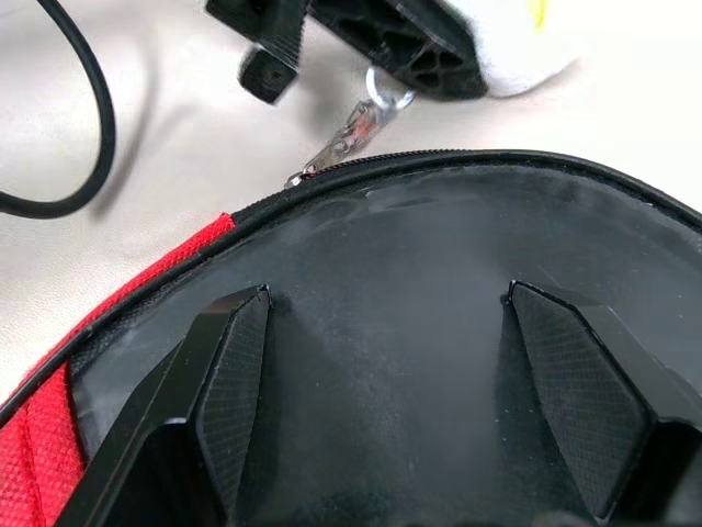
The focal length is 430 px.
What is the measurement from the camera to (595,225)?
11.8 cm

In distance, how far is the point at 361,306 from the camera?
0.352ft

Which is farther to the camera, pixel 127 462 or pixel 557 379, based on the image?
pixel 557 379

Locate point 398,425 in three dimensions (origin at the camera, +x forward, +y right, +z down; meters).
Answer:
(0.094, 0.012, 0.035)

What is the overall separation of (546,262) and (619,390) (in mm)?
56

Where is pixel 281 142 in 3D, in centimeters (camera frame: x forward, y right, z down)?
(14.7, -2.2, -4.1)

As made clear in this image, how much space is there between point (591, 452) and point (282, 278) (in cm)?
7.3

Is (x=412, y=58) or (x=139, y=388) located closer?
(x=139, y=388)

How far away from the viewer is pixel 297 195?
111 mm

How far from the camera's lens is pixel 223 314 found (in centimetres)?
8.1

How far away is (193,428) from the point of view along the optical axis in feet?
0.197

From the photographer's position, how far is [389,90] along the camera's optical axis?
0.486ft

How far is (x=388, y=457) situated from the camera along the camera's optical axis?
0.297 ft

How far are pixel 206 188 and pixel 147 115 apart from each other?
4.3 centimetres

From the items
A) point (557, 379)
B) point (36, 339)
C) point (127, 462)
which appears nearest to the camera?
point (127, 462)

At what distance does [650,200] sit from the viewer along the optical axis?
124 millimetres

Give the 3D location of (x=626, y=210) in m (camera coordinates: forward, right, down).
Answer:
(0.121, 0.079, -0.015)

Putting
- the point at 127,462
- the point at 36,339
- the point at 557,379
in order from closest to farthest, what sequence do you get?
the point at 127,462 → the point at 557,379 → the point at 36,339

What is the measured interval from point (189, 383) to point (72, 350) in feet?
0.147

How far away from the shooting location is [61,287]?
0.123 m

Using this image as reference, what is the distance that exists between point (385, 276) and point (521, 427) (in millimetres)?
46

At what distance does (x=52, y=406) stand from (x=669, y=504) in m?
0.106
